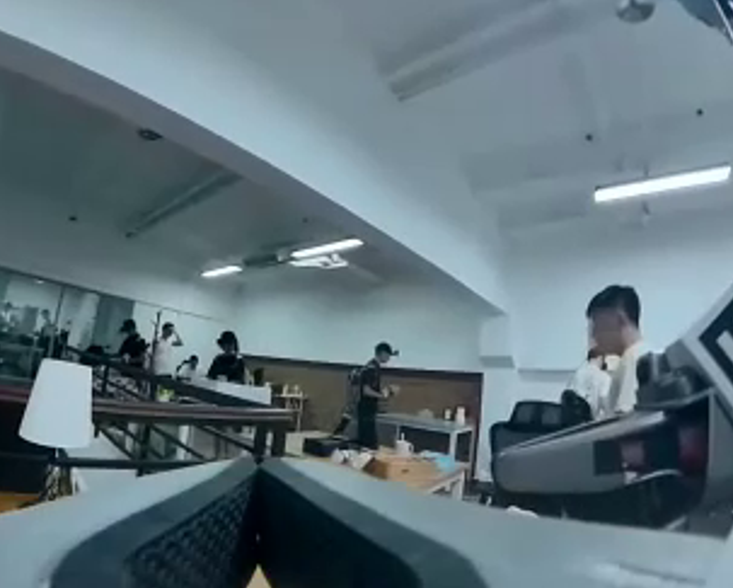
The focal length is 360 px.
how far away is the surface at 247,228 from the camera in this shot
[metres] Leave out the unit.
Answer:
5.48
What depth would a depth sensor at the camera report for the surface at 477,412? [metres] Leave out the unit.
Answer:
4.75
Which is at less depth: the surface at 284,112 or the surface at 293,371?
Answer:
surface at 284,112
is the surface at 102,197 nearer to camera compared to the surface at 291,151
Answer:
no
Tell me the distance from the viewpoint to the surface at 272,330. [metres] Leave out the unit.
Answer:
6.10
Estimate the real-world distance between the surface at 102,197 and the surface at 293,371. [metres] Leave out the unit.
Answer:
4.13
